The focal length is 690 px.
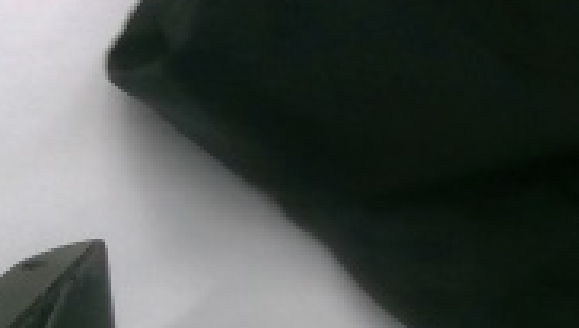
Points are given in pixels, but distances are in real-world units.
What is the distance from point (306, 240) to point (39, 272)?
0.048 meters

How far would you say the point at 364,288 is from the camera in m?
0.112

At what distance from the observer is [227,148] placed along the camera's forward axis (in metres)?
0.122

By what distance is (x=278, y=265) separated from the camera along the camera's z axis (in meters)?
0.127

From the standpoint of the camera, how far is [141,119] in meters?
0.145

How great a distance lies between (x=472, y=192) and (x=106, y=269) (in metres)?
0.069

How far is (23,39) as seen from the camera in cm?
15.5

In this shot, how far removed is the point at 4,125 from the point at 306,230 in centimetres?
6.6

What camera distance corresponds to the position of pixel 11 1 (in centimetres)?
16.1

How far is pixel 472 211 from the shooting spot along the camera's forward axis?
0.124 m

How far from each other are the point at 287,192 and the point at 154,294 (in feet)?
0.097

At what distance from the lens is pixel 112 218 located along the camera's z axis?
130 millimetres

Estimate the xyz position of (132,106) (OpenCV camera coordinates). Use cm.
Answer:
(-3.2, -1.2, 14.7)

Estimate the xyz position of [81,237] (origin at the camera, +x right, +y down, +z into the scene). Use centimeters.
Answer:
(-3.8, 1.4, 12.7)

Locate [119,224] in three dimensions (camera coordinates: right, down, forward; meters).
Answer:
(-0.031, 0.011, 0.129)

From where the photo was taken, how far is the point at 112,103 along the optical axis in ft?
0.480
